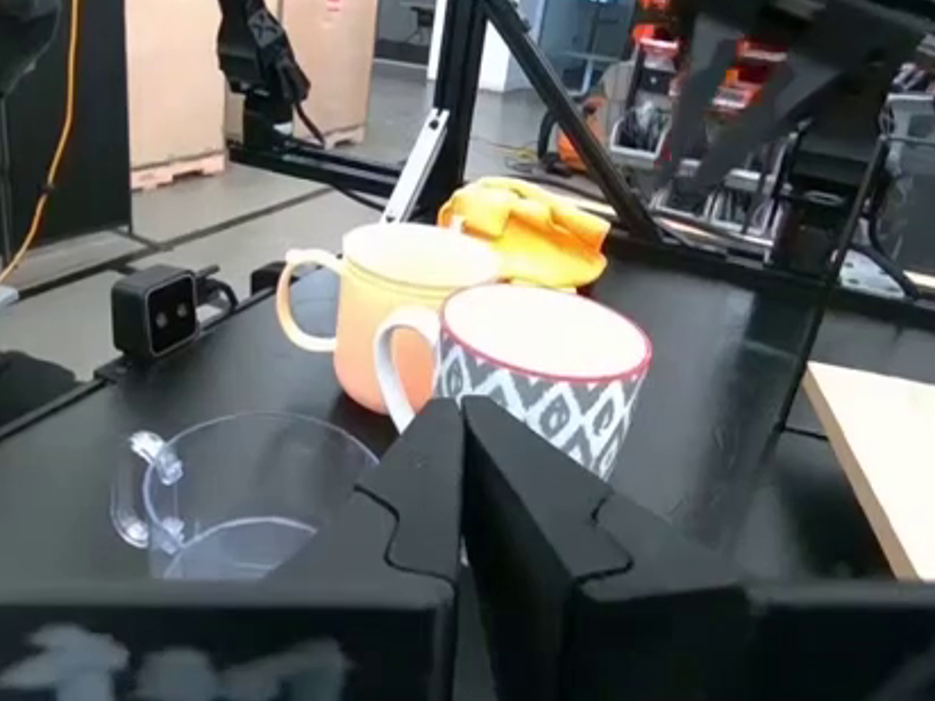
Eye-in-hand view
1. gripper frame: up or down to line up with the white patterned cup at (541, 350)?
down
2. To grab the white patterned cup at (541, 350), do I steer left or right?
right
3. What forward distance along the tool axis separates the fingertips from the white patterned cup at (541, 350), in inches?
6.2
